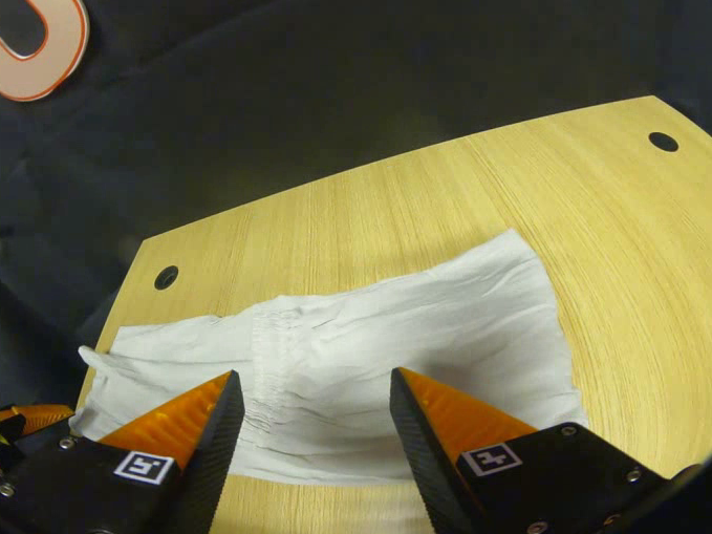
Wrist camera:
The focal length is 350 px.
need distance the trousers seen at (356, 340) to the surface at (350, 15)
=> approximately 39.0 cm
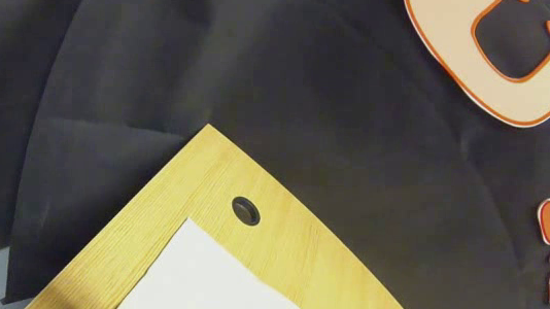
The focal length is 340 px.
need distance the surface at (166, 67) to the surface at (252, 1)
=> approximately 18.3 cm
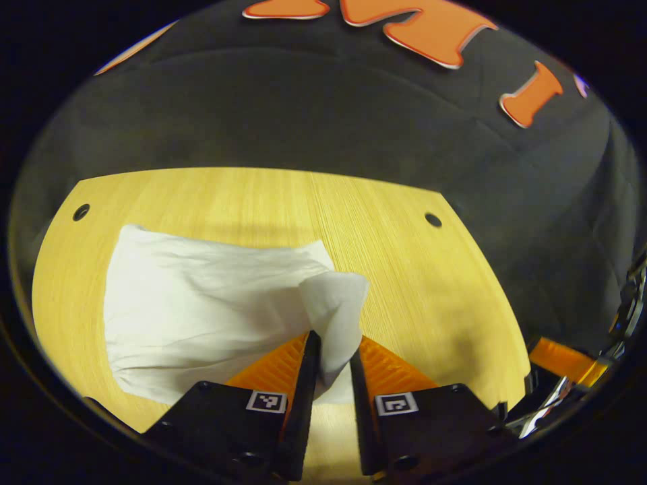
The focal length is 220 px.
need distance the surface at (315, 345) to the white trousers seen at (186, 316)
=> approximately 17.0 cm
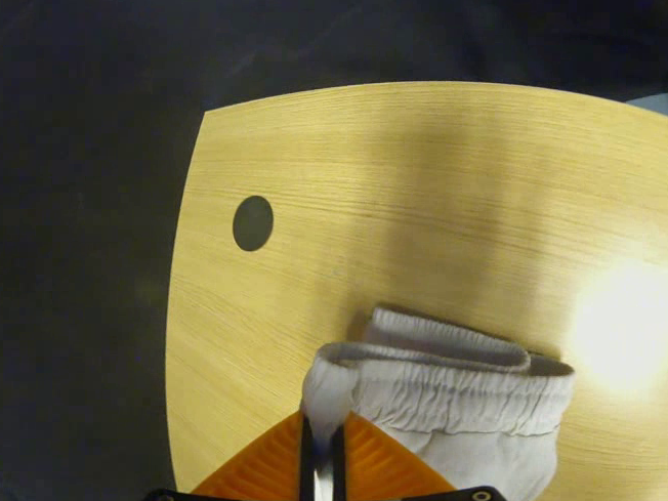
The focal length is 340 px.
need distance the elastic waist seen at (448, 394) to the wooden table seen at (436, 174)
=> approximately 16.0 cm
